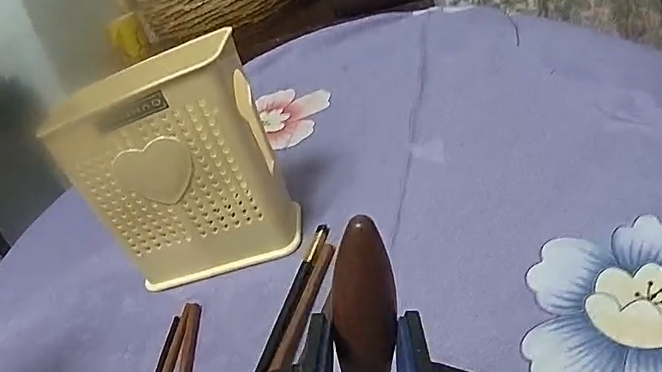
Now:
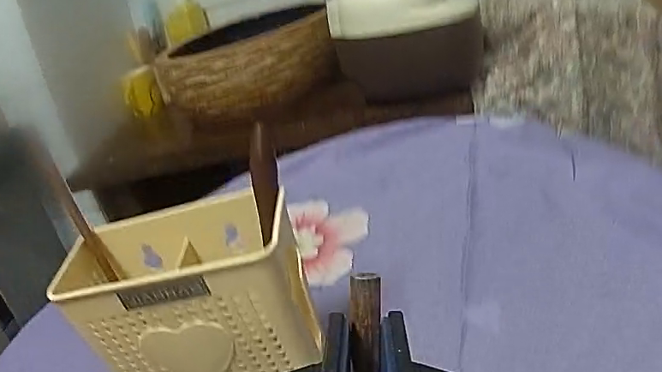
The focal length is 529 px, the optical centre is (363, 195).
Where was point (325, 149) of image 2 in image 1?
[292, 47]
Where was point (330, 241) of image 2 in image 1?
[294, 116]
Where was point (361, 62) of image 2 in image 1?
out of view
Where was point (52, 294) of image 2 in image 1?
[40, 132]
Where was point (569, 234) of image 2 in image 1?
[510, 84]
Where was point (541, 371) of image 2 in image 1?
[478, 186]
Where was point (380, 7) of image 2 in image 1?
out of view
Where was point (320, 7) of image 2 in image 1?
out of view
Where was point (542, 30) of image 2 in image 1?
out of view
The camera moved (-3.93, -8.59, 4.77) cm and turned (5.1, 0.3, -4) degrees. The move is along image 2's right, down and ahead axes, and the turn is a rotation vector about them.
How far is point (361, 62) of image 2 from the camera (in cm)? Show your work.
In image 1: out of view, so can't triangulate
Depth ≈ 78.6 cm
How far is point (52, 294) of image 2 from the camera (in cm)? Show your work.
In image 1: (40, 132)
Lens distortion: too large to triangulate
Depth ≈ 25.8 cm
